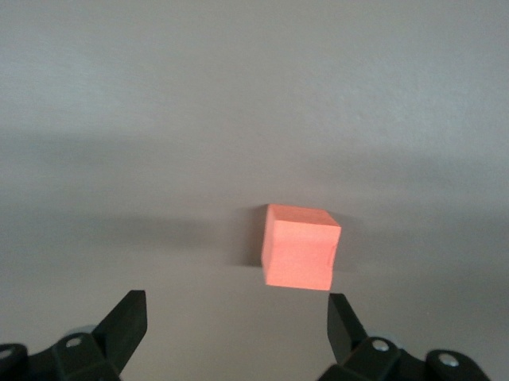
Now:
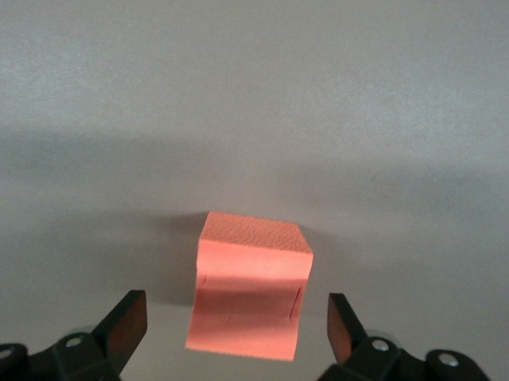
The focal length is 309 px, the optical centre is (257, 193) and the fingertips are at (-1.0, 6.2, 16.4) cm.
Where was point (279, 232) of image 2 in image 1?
[316, 215]
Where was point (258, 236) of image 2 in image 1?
[305, 217]
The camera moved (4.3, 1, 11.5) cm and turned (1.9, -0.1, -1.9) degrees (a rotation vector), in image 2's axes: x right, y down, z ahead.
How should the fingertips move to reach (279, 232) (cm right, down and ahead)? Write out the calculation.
Same point in image 1: (316, 215)
Lens distortion: small
Corrected for the turn = (316, 215) rotated by (-1.9, 0.1, 1.9) degrees = (316, 227)
Parallax in x = 316 - 279 = 37 px
Pixels from centre = 316 - 257 = 59 px
Depth = (focal length * move right - pixels from centre * move ahead) / parallax = (309 * 4.3 - 59 * 11.5) / 37 = (1328.7 - 678.5) / 37 = 650.2 / 37 = 17.6 cm
Right of the camera = (x - centre x) * depth / focal length = (279 - 257) * 17.6 / 309 = 1.3 cm
Down from the camera = (y - centre y) * depth / focal length = (232 - 193) * 17.6 / 309 = 2.2 cm
From the fingertips = (right, down, depth) - fingertips = (1.3, 2.2, 17.6) - (-1.0, 6.2, 16.4) = (2.3, -4.0, 1.2) cm
Between the fingers? no
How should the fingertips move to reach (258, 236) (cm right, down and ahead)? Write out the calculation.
Same point in image 1: (305, 217)
Lens distortion: small
Corrected for the turn = (305, 217) rotated by (-1.9, 0.1, 1.9) degrees = (305, 229)
Parallax in x = 305 - 258 = 47 px
Pixels from centre = 305 - 257 = 48 px
Depth = (focal length * move right - pixels from centre * move ahead) / parallax = (309 * 4.3 - 48 * 11.5) / 47 = (1328.7 - 552) / 47 = 776.7 / 47 = 16.5 cm
Right of the camera = (x - centre x) * depth / focal length = (258 - 257) * 16.5 / 309 = 0.1 cm
Down from the camera = (y - centre y) * depth / focal length = (236 - 193) * 16.5 / 309 = 2.3 cm
From the fingertips = (right, down, depth) - fingertips = (0.1, 2.3, 16.5) - (-1.0, 6.2, 16.4) = (1.1, -3.9, 0.1) cm
Between the fingers? no
